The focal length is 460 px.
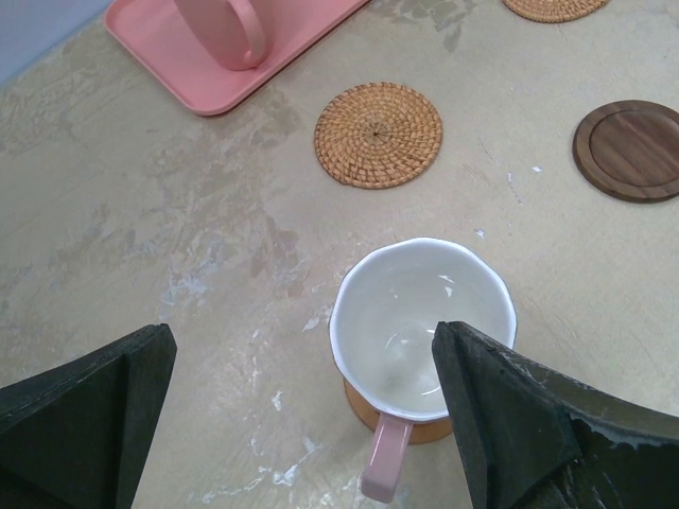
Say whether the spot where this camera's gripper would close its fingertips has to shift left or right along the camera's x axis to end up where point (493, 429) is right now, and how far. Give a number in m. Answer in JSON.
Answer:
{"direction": "right", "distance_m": 0.047}

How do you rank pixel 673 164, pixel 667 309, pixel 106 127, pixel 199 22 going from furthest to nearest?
pixel 106 127, pixel 199 22, pixel 673 164, pixel 667 309

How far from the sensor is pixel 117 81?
46.0 centimetres

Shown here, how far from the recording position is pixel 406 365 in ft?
0.828

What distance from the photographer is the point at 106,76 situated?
0.465m

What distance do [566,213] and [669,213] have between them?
7.0 centimetres

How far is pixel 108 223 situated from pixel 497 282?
0.334 metres

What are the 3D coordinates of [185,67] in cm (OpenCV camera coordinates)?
(-15.4, -18.6, 45.0)

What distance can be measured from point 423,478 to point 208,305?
196 millimetres

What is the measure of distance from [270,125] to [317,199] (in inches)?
3.62

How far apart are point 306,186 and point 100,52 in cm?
29.6

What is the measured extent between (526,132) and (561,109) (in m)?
0.036

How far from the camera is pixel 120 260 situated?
1.239 feet

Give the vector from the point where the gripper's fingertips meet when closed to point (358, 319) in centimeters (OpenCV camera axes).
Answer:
(2.0, 0.6, 7.9)

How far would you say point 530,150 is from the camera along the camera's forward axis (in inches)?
14.34

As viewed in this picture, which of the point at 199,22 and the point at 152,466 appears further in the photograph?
the point at 199,22

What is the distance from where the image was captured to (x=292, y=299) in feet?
1.126

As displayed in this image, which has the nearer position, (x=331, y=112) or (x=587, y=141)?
(x=587, y=141)

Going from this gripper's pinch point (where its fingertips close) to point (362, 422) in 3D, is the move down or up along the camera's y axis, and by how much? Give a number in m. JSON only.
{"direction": "down", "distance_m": 0.086}

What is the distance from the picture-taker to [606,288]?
31.5 centimetres

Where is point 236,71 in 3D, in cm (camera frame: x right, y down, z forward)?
(-10.0, -17.6, 43.7)

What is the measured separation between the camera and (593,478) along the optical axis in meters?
0.065

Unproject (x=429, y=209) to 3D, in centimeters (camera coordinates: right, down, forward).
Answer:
(6.9, -3.5, 35.7)

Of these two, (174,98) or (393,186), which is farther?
(174,98)

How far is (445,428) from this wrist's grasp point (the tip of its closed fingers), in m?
0.184

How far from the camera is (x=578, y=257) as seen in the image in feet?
1.071

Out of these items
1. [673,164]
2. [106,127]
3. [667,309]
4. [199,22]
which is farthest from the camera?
[106,127]
